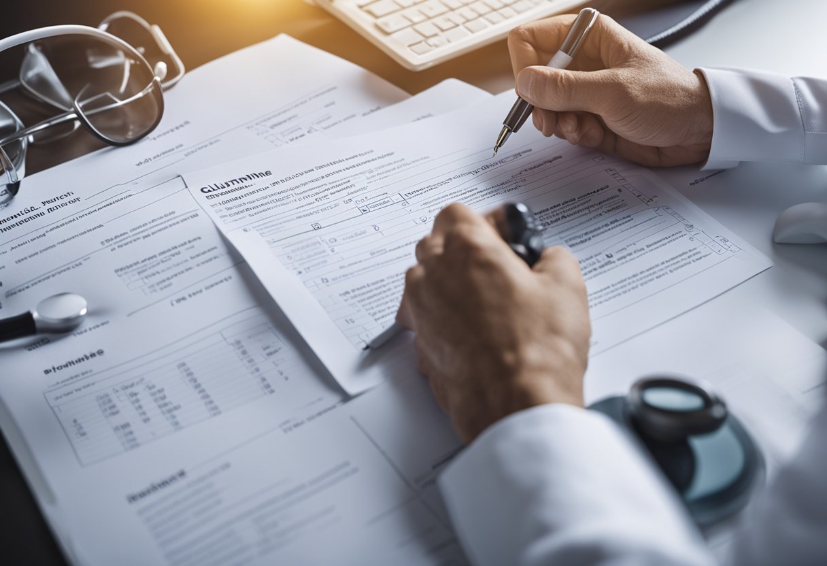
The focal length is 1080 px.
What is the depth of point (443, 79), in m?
0.68
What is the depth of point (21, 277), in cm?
54.7
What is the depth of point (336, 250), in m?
0.55
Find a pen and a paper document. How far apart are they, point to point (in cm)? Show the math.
Pen: at (516, 239), depth ~ 49.5 cm
Paper document: at (395, 200), depth ~ 58.0 cm
Gap across the image ~ 6.2 cm
Depth gap = 58.0 - 49.5 = 8.5 cm
Distance = sqrt(gap across the image**2 + depth gap**2) = sqrt(6.2**2 + 8.5**2) = 10.5 cm
